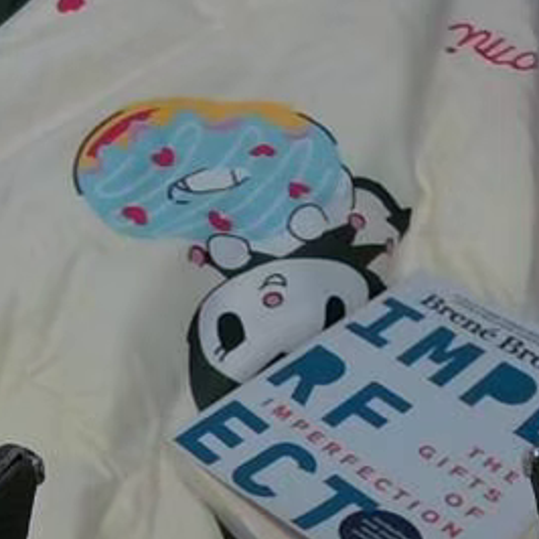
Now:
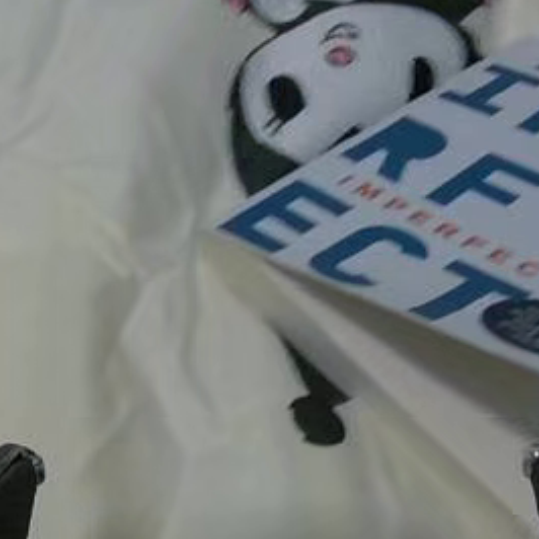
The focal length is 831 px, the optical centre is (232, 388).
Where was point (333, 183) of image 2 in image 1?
[258, 404]
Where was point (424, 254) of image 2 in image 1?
[313, 469]
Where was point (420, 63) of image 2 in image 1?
[334, 300]
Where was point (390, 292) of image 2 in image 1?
[282, 503]
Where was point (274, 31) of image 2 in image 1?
[226, 276]
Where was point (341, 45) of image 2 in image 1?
[274, 291]
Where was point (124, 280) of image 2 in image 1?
[107, 481]
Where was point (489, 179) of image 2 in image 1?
[369, 404]
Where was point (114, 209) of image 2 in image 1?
[101, 426]
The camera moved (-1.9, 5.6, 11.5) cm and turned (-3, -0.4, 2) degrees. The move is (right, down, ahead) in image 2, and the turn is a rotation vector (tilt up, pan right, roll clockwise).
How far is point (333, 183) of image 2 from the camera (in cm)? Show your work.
In image 1: (258, 404)
Lens distortion: small
Corrected for the turn = (258, 404) rotated by (3, 0.4, -2) degrees = (264, 359)
Parallax in y = 359 - 183 = 176 px
Pixels from centre = 359 - 388 = -29 px
Depth = (focal length × move down - pixels from centre × move ahead) / parallax = (831 × 5.6 - (-29) × 11.5) / 176 = (4653.6 - (-333.5)) / 176 = 4987.1 / 176 = 28.3 cm
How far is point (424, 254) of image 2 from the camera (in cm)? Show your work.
In image 1: (313, 469)
Lens distortion: small
Corrected for the turn = (313, 469) rotated by (3, 0.4, -2) degrees = (321, 422)
Parallax in y = 422 - 254 = 168 px
Pixels from centre = 422 - 388 = 34 px
Depth = (focal length × move down - pixels from centre × move ahead) / parallax = (831 × 5.6 - 34 × 11.5) / 168 = (4653.6 - 391) / 168 = 4262.6 / 168 = 25.4 cm
